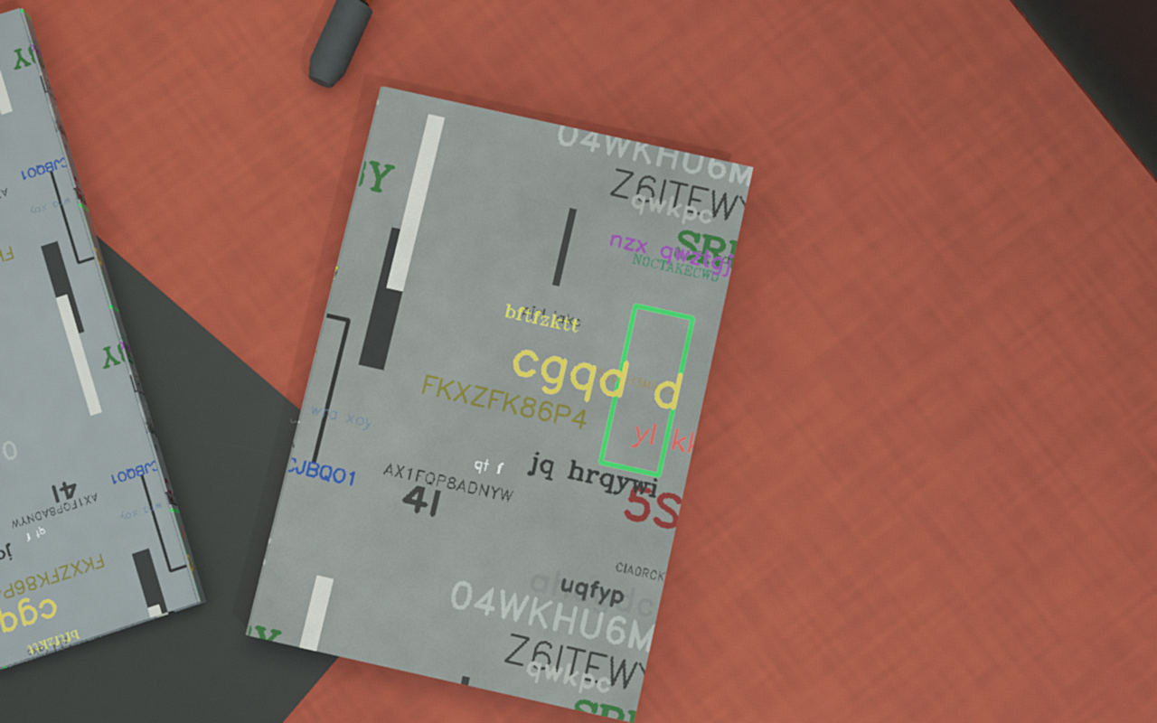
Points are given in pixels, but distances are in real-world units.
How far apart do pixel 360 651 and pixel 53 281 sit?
0.600 feet

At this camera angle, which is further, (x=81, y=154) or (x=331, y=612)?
(x=81, y=154)

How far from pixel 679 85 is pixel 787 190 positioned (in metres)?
0.060

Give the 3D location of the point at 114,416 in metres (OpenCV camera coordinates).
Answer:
(-0.174, 0.021, 0.678)

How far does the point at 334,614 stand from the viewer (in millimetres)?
663

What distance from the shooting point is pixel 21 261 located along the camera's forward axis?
0.686m

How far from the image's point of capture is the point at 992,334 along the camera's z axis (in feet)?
2.290

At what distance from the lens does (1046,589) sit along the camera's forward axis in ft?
2.245

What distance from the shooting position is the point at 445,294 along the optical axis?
2.231ft

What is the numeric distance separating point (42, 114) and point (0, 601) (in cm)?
18.6

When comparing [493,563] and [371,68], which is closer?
[493,563]

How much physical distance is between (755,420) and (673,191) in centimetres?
9.3

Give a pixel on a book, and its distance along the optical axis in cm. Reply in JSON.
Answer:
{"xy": [503, 404], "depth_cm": 67.4}

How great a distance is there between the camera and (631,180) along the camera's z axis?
68.7 cm

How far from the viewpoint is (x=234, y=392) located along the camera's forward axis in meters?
0.692

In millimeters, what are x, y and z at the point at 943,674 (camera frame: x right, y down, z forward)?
(137, 118, 680)

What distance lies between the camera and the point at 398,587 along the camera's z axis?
0.664 meters
